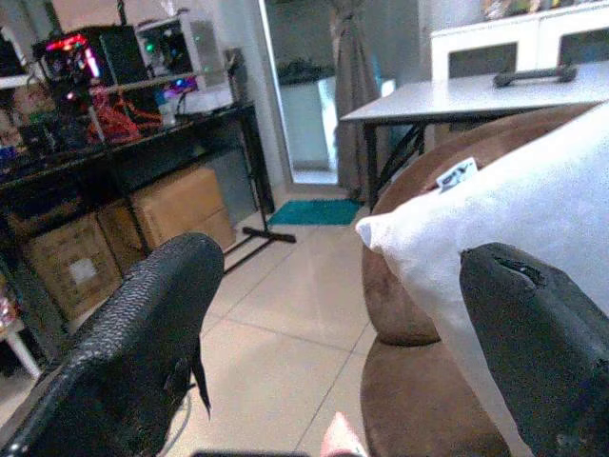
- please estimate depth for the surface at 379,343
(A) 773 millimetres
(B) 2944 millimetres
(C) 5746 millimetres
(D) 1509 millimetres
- A
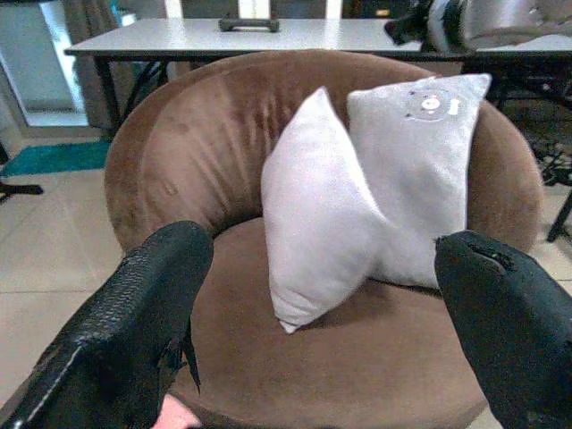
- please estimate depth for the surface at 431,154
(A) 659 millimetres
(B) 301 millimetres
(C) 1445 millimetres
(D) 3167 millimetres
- A
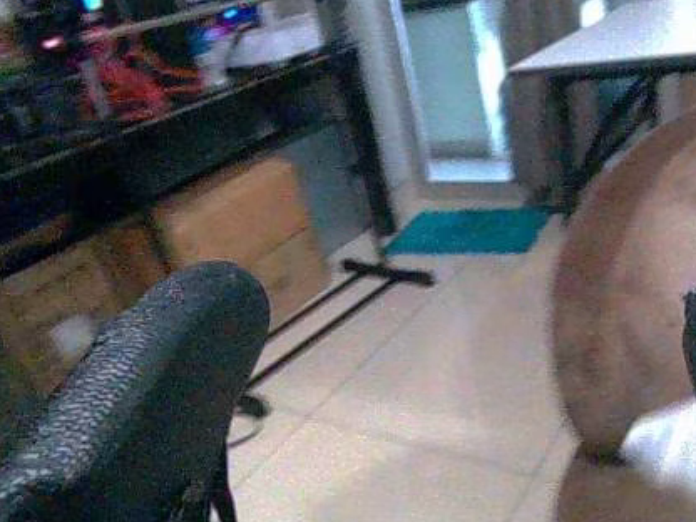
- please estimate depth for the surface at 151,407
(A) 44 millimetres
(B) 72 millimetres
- B
